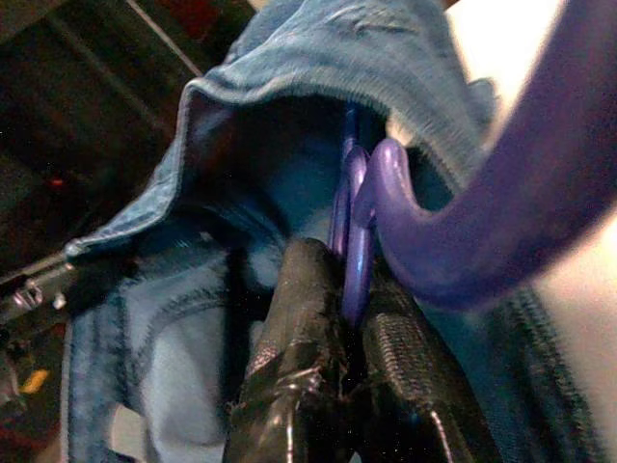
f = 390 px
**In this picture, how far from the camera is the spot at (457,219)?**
around 66 mm

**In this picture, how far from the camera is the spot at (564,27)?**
around 59 mm

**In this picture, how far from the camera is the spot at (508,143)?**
around 62 mm

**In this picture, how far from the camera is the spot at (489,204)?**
around 63 mm

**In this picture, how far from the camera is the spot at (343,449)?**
around 58 mm

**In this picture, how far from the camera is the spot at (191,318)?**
around 191 mm

